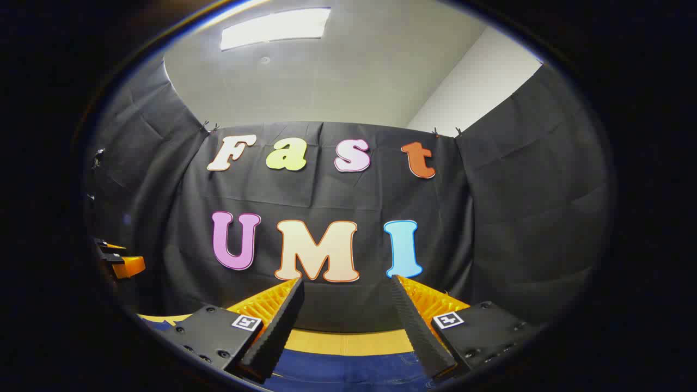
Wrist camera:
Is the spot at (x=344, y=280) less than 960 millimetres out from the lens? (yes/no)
yes
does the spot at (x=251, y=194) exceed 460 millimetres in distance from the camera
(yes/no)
yes
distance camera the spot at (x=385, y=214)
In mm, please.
The range from the camera to the spot at (x=385, y=214) is 775 millimetres.
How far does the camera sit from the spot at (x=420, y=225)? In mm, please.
The image puts the spot at (x=420, y=225) at a depth of 770 millimetres.
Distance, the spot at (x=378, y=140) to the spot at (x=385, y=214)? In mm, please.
In the real scene, the spot at (x=378, y=140) and the spot at (x=385, y=214) are separated by 491 millimetres, point to point.
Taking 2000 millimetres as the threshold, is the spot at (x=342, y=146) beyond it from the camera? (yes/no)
no
